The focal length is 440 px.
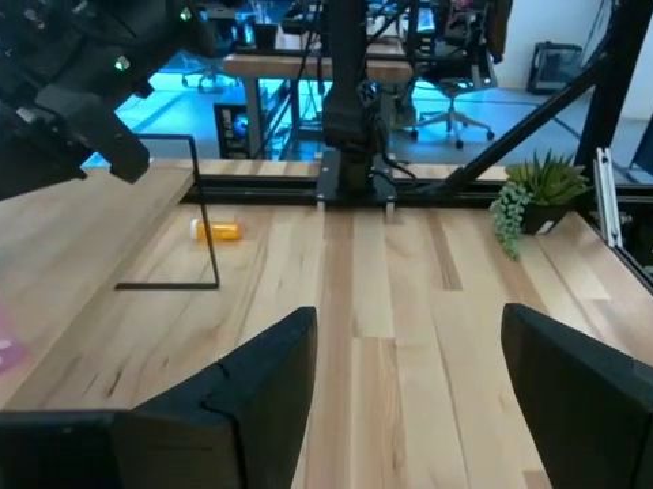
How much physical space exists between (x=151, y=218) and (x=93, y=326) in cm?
18.2

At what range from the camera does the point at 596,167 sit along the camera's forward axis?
623 mm

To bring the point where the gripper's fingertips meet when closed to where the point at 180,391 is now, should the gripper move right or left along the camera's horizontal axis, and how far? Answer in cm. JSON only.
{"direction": "left", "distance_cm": 4.2}

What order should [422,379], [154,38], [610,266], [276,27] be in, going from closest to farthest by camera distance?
[154,38], [422,379], [610,266], [276,27]

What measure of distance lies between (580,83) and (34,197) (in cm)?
65.7

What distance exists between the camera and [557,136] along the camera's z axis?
305.6 centimetres

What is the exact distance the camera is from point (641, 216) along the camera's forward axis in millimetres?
669

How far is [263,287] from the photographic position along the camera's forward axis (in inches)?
20.73

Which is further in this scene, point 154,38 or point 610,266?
point 610,266

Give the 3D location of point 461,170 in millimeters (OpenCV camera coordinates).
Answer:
(214, -117, 679)

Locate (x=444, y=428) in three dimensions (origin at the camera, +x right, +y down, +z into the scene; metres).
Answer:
(0.098, 0.153, 0.355)

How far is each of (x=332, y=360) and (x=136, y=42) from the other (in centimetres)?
30.3

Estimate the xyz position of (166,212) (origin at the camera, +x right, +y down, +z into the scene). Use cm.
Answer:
(-13.4, -2.7, 38.7)

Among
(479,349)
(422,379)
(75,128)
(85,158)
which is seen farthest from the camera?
(479,349)

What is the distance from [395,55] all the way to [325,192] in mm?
1395

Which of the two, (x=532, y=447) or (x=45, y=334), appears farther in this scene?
(x=532, y=447)

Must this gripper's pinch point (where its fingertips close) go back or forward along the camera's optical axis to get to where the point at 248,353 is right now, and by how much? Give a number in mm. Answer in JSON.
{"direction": "back", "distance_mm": 29}

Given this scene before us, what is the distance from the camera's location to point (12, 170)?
275mm

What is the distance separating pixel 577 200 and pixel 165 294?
0.619 metres

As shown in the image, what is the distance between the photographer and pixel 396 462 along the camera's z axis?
0.332 m

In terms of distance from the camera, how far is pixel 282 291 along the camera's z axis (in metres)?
0.521

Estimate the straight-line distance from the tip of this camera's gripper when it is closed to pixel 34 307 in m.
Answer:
0.250

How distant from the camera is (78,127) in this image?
235 millimetres

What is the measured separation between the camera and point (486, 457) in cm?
33.2

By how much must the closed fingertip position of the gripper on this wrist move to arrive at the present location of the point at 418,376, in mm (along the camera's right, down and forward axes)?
(65, 103, 295)

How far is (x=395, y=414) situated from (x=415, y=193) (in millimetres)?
404

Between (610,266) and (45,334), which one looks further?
(610,266)
